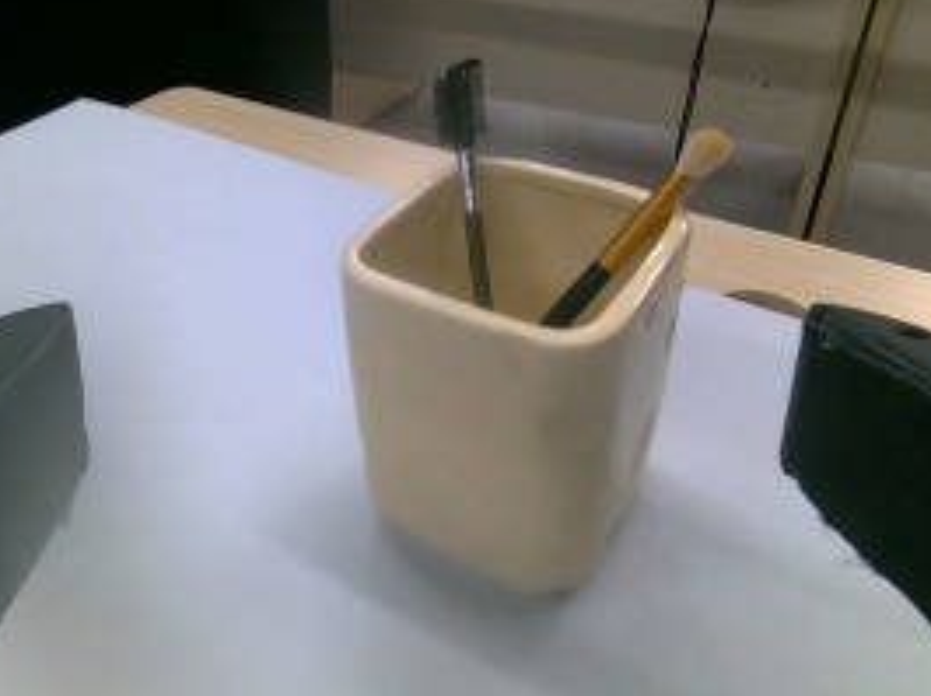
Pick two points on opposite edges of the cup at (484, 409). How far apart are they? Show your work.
Physical size: about 12.9 cm
Edge pixels: (452, 556), (539, 167)
Size in pixels = sqrt((539 - 452)^2 + (556 - 167)^2) = 399 px
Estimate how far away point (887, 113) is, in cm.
123.0
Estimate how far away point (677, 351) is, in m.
0.332
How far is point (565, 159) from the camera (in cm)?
179.1
